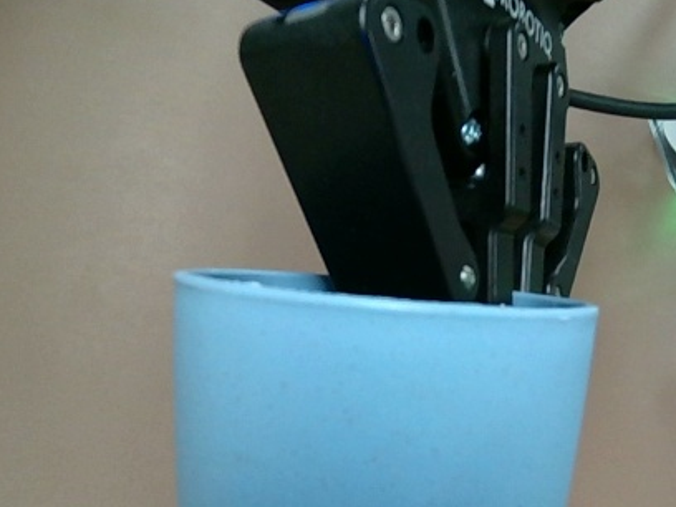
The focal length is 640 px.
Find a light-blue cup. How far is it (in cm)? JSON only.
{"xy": [375, 444], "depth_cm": 9.5}
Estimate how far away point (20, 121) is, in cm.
54.8
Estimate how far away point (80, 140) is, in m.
0.559
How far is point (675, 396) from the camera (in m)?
0.630
